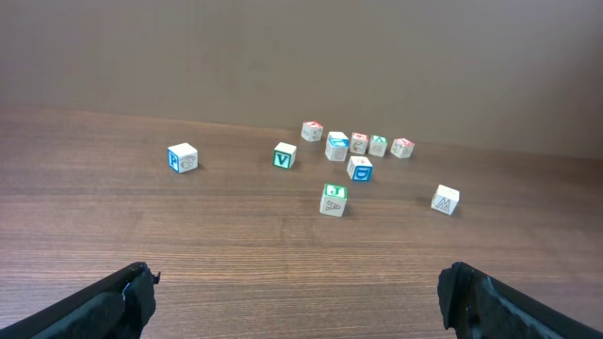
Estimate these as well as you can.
[request] tool tip to the green-lettered cube seen at [284, 158], distance please
In millimeters, please.
[reply] roughly 394 millimetres
